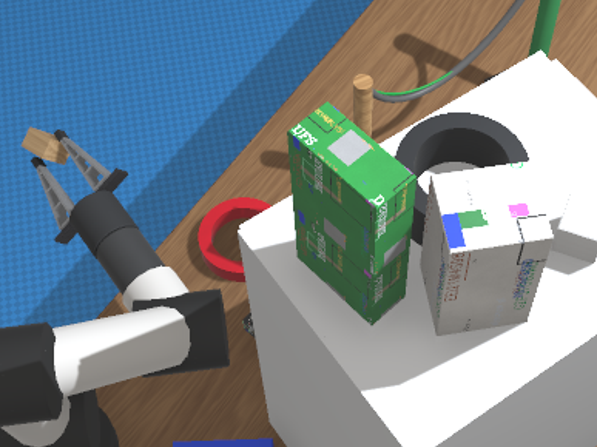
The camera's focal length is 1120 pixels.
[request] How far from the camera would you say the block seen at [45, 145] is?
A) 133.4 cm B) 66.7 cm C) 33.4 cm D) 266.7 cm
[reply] A
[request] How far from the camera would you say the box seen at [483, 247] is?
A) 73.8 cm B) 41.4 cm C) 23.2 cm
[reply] A
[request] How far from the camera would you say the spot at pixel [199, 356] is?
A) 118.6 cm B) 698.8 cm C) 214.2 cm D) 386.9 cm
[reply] A
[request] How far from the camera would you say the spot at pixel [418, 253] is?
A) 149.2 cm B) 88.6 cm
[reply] B
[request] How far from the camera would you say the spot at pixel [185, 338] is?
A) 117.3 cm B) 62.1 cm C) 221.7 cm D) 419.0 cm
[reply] A
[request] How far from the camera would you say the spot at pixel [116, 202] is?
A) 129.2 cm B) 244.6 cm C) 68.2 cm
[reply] A
